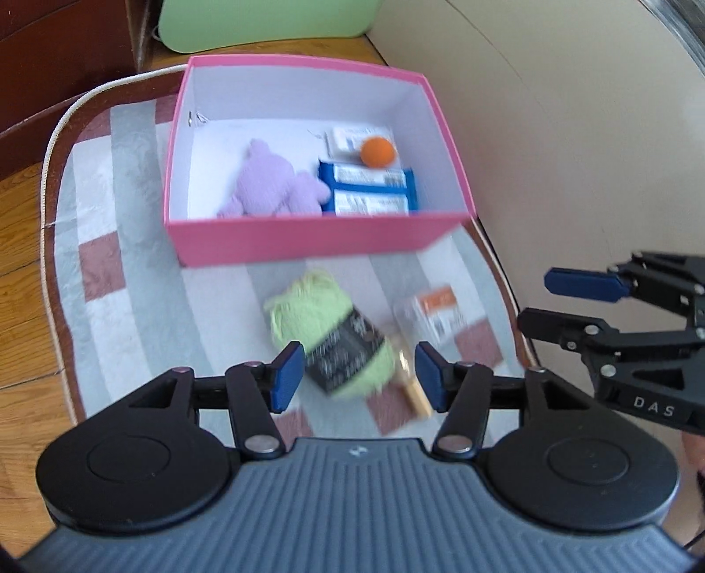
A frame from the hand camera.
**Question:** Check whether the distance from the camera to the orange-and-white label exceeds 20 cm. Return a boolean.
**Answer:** true

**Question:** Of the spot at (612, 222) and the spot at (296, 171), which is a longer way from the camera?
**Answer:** the spot at (296, 171)

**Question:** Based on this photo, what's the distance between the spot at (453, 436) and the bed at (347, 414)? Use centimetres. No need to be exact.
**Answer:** bed not found

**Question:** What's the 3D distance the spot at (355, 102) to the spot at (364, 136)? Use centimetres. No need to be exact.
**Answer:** 5 cm

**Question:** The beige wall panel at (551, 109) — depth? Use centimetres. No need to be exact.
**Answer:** 29 cm

